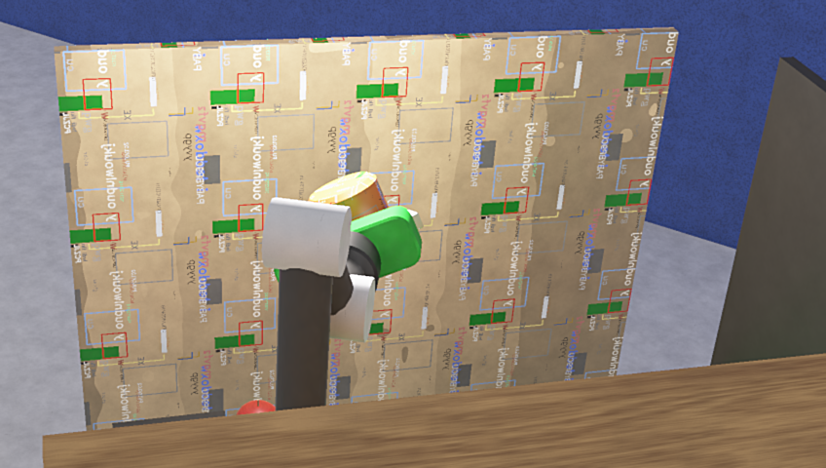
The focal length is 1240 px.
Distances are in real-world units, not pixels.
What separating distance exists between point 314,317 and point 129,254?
2.808 feet

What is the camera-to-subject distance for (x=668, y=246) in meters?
3.736

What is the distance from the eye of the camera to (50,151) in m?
4.009

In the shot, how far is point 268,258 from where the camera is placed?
1.066 m

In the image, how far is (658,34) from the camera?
1915mm

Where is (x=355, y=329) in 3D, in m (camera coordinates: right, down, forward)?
(-0.054, 0.088, 1.148)

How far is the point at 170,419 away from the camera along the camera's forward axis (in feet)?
5.248

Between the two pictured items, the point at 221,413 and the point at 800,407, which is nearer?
the point at 800,407

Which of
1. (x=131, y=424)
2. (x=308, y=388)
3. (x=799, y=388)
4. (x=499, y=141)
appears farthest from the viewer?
(x=499, y=141)

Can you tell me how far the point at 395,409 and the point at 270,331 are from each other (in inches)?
48.06

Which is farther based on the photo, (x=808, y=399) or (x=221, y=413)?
(x=221, y=413)

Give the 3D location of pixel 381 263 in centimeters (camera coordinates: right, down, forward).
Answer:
(-3.3, 3.1, 128.6)

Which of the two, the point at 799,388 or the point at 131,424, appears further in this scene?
the point at 131,424

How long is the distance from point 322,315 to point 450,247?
930 mm

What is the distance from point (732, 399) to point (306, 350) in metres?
0.399

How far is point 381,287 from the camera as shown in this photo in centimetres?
202.4

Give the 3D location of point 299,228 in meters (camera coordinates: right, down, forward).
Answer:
(-0.097, -0.005, 1.055)

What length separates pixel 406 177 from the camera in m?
1.932

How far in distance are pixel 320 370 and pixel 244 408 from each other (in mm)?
522

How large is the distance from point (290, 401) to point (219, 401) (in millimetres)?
956

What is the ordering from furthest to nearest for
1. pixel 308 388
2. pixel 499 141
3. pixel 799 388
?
pixel 499 141
pixel 308 388
pixel 799 388

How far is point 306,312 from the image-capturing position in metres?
1.091

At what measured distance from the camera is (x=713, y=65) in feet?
11.622
